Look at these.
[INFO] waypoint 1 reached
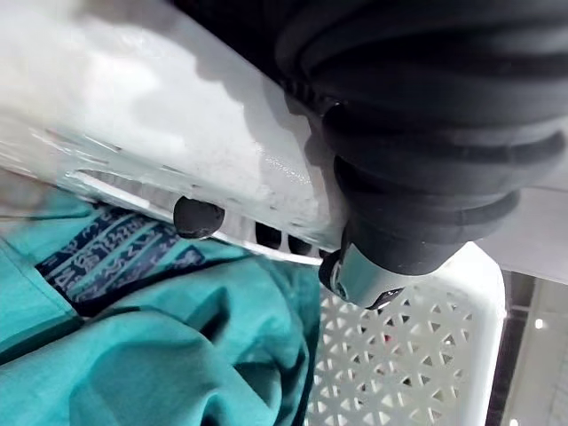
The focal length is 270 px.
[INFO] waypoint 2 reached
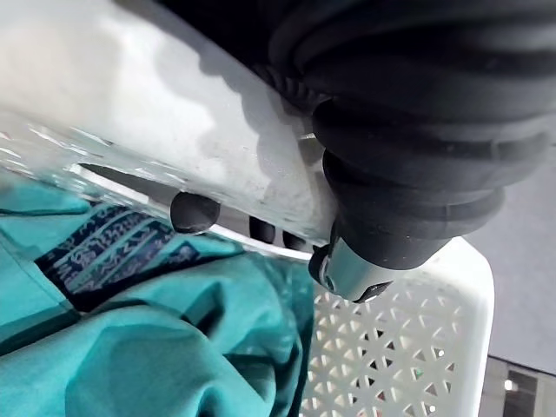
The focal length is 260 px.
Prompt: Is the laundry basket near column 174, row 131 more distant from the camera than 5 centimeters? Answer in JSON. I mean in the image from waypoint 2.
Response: {"estimate": true}

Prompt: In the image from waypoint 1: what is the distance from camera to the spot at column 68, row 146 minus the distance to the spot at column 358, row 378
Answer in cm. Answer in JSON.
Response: {"estimate_cm": -11.0}

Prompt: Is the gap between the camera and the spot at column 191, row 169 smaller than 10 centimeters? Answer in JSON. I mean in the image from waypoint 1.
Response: {"estimate": true}

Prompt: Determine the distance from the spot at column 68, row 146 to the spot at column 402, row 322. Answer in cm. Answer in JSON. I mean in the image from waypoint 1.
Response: {"estimate_cm": 18.3}

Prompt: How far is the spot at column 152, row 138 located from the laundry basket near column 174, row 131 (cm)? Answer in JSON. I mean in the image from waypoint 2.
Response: {"estimate_cm": 0.5}

